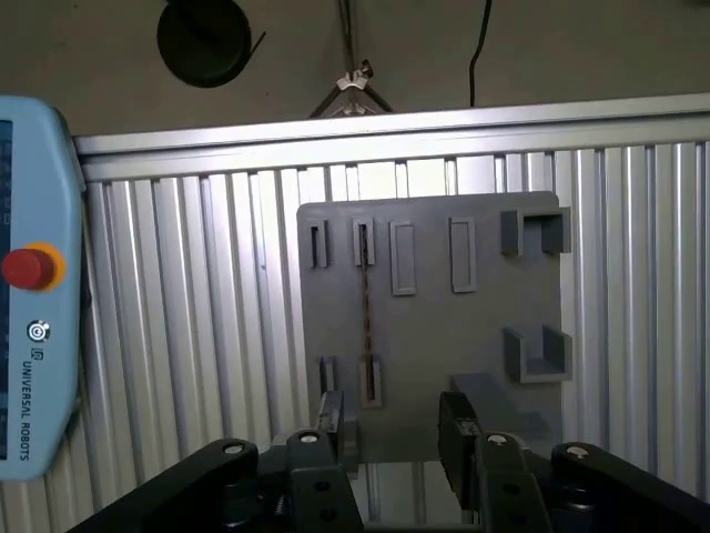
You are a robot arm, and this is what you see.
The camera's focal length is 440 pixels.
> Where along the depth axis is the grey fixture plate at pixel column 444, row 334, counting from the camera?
Roughly 351 millimetres from the viewpoint.
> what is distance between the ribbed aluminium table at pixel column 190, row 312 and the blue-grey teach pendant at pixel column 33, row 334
I'd say 113 millimetres.
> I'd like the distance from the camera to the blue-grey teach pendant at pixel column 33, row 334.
About 328 millimetres from the camera.
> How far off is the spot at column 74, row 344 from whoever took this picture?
I'd say 335 millimetres.
